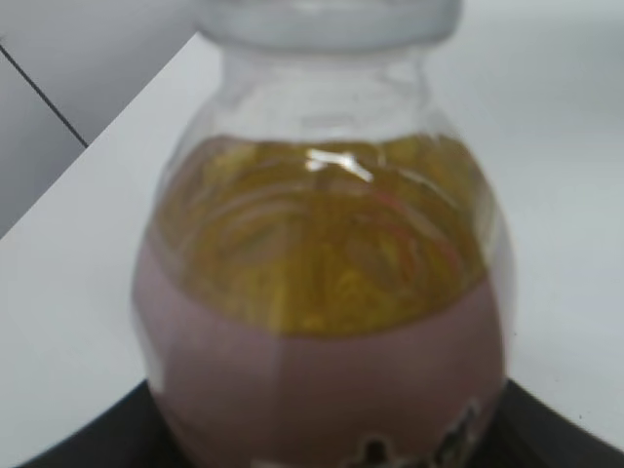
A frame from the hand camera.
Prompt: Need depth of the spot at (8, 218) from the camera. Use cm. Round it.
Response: 51

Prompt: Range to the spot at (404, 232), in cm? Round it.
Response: 30

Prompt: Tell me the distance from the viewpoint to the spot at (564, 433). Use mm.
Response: 74

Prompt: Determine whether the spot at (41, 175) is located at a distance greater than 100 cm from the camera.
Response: no

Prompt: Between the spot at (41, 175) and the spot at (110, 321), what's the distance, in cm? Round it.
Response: 28

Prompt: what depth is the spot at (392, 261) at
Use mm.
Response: 288

